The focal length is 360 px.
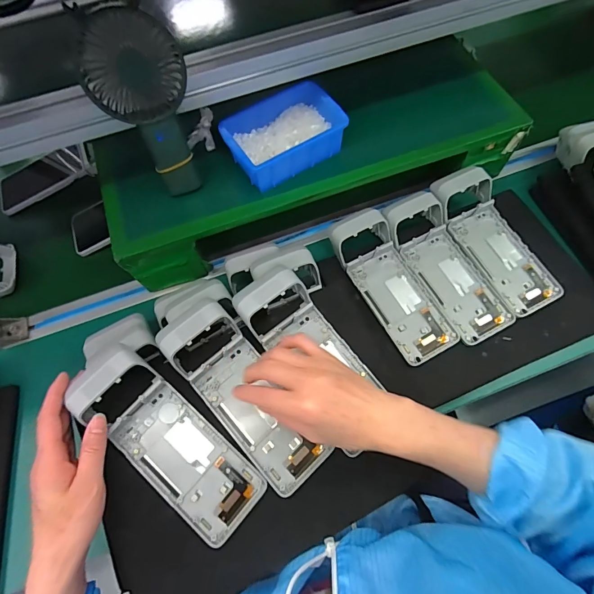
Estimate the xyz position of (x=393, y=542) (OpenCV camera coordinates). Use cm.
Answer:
(9.1, 23.1, 34.0)

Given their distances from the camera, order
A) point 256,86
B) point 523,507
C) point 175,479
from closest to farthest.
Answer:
point 523,507
point 175,479
point 256,86

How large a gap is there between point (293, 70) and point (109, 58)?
0.221 metres

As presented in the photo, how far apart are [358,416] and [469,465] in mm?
115

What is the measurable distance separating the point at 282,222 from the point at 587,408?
0.691 m

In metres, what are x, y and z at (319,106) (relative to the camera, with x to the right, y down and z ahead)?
(0.029, -0.251, 0.476)

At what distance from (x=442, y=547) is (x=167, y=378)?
12.74 inches

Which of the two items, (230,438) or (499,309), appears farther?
(499,309)

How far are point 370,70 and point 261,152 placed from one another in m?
0.250

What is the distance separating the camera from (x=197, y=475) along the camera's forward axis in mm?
385

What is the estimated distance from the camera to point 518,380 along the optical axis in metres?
0.463

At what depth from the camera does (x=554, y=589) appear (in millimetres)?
239

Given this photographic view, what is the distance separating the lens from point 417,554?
1.059ft

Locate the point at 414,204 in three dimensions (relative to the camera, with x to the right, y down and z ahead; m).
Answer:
(0.165, -0.129, 0.508)

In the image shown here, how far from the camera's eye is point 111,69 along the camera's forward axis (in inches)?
14.13

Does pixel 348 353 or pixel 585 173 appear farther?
pixel 585 173

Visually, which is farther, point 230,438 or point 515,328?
point 515,328

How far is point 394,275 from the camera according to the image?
51.7 cm

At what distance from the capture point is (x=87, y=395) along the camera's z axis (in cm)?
35.8

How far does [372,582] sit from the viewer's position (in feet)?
0.960

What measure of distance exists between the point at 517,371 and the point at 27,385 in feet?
2.131

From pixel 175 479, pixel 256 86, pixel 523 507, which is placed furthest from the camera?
pixel 256 86

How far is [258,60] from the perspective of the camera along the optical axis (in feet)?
1.441
